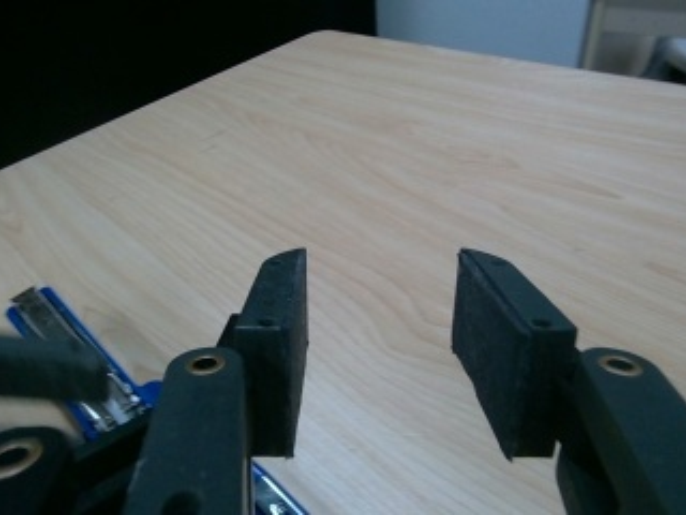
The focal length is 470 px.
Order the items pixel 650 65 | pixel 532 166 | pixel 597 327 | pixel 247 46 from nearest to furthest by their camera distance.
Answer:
pixel 597 327 < pixel 532 166 < pixel 247 46 < pixel 650 65

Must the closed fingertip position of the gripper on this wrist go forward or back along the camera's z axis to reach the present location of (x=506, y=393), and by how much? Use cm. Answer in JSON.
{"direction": "back", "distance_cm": 3.6}

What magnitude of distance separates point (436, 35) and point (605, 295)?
132.9 centimetres

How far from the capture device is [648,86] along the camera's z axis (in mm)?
403

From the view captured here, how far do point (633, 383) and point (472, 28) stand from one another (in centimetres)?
147.2

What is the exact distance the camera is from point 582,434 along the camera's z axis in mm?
66

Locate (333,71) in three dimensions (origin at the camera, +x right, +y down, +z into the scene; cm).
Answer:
(-1.1, -21.4, 53.6)

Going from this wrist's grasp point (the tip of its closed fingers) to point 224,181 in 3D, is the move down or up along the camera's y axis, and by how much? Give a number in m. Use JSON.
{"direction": "up", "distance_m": 0.070}

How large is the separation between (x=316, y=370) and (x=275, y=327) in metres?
0.168

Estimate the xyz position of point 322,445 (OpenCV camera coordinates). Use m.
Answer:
(-0.009, 0.082, 0.204)

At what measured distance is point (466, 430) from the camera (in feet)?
0.655

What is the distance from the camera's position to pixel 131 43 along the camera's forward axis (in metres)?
0.894

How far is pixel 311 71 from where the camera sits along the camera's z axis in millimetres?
546

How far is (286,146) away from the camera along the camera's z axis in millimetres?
417

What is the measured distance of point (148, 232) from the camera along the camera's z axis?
0.346m

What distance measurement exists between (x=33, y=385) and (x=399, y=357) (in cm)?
15.4

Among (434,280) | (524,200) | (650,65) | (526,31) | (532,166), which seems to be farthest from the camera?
(650,65)

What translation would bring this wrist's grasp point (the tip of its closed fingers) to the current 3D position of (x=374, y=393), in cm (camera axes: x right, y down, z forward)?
(0.6, 5.8, 10.7)

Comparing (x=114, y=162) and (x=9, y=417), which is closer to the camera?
(x=9, y=417)

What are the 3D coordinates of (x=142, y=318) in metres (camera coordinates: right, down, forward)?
(-0.121, 0.037, 0.280)

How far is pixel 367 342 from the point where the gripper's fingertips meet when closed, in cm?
13.5

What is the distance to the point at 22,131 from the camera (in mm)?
812

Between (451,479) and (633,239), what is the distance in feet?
0.594

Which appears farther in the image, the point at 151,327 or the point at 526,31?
the point at 526,31

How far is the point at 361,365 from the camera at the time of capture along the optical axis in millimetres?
232

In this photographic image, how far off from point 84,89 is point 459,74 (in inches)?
28.50

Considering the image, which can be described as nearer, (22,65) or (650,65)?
(22,65)
